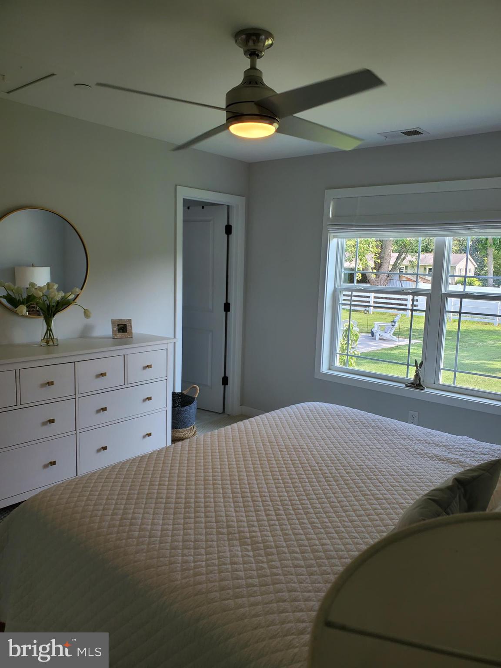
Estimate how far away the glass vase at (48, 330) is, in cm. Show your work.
Opposite edges: (50, 317), (48, 346)
True size ≈ 18.5 cm
Apparent size = √((50 - 48)² + (346 - 317)²) = 29 px
Focal length ≈ 500 px
Depth = focal length · true size / apparent size = 500 · 18.5 / 29 = 319.0 cm
